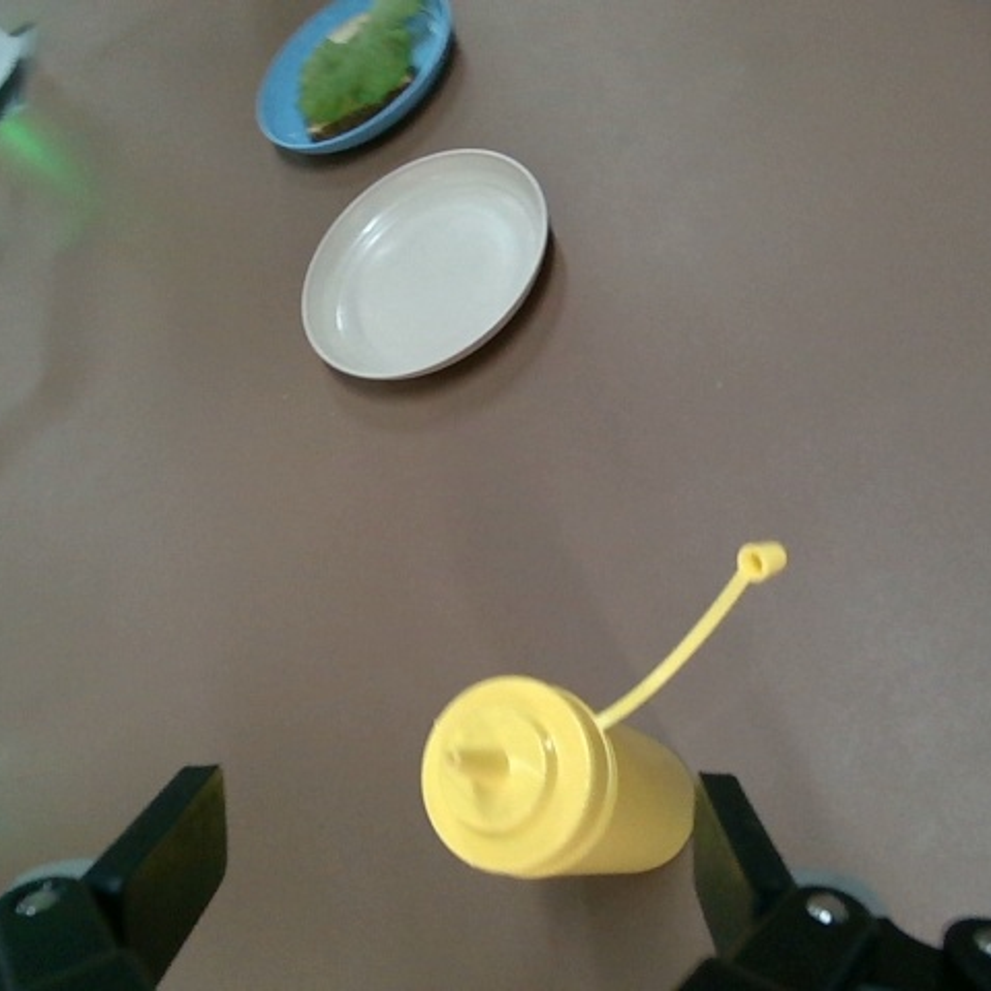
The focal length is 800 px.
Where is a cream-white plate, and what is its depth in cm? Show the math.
Position in the image: (424, 267)
Edges: (328, 363), (523, 167)
Apparent span = √((523 - 328)² + (363 - 167)²) = 276 px
Real span ≈ 19.9 cm
Depth = focal length · real span / apparent span = 800 · 19.9 / 276 = 57.7 cm
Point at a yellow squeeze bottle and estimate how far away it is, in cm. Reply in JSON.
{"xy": [539, 789], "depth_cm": 24.2}
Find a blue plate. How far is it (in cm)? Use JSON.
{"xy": [281, 122], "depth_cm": 72.4}
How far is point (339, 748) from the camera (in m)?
0.469
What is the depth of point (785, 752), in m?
0.377
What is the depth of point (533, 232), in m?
0.553
